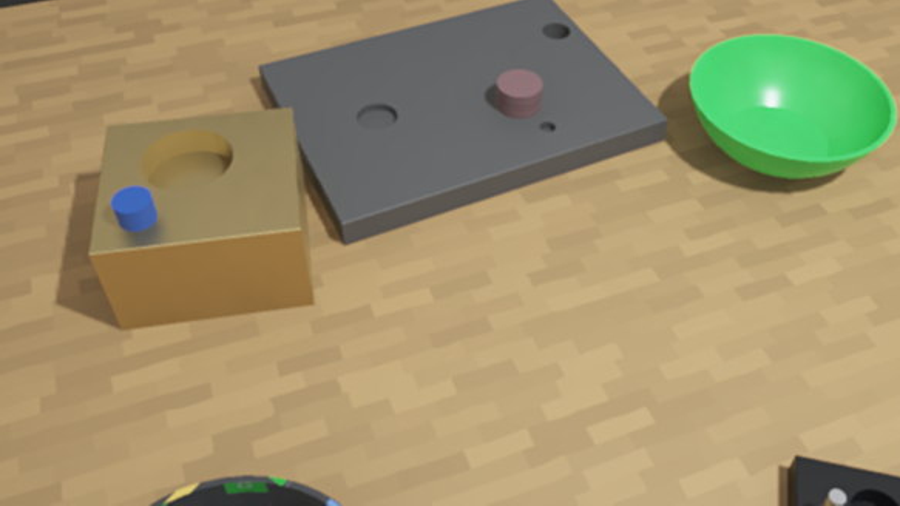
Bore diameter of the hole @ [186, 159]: 1.8 inches
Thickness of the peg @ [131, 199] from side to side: 0.7 inches
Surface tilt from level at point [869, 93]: 68°
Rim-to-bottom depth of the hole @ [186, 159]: 0.6 inches
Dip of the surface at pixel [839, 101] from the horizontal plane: 52°
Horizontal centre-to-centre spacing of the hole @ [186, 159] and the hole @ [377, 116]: 4.8 inches
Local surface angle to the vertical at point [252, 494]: 2°
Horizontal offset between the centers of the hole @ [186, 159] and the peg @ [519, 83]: 7.9 inches
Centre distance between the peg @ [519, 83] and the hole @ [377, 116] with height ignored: 3.5 inches
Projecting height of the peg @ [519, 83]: 0.7 inches
